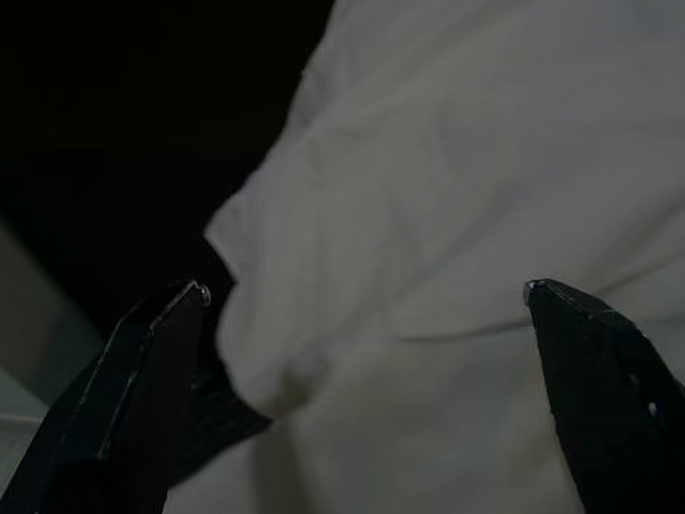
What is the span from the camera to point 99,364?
0.08 meters

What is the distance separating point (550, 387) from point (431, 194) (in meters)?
0.07

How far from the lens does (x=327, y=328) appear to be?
148mm

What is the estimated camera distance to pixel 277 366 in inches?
5.95

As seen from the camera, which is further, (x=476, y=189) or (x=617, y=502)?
(x=476, y=189)

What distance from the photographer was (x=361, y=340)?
0.14m

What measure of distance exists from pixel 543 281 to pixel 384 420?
0.05m

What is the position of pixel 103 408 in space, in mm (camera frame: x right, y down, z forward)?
(-32, 20, 71)

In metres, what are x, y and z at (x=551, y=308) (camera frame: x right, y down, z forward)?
(0.038, 0.009, 0.099)

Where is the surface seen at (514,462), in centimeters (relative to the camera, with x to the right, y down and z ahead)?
(3.6, 4.3, 11.4)

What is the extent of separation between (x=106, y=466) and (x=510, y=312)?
9.0 centimetres

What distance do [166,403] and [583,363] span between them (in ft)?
0.22

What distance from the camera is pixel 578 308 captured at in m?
0.09

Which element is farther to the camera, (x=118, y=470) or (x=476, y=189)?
(x=476, y=189)

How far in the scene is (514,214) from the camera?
14.0 centimetres

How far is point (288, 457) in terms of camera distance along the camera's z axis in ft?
0.44

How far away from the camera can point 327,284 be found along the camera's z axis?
0.15m

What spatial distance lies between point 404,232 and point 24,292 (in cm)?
85.9

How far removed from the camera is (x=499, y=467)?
115mm

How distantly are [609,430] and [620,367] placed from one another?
0.01 m

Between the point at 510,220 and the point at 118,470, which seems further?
the point at 510,220
